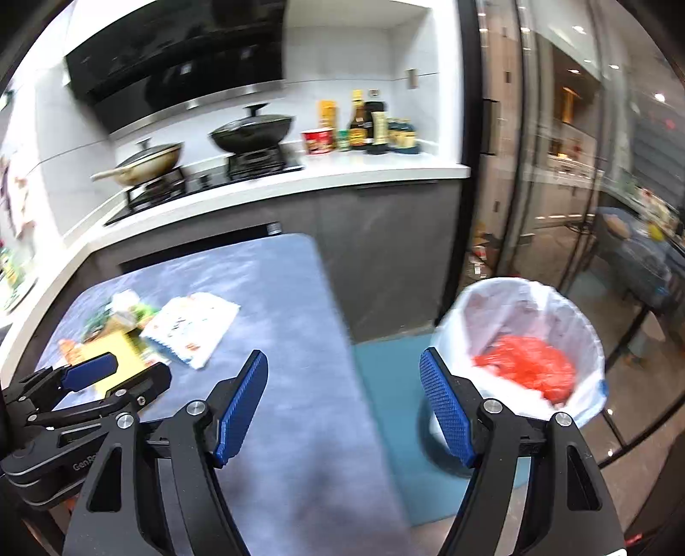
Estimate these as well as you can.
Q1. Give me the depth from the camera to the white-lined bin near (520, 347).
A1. I'd say 12.9 in.

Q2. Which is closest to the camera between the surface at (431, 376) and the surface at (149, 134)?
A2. It looks like the surface at (431, 376) is nearer.

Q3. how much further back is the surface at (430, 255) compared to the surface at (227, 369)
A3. The surface at (430, 255) sits 27.7 in further back.

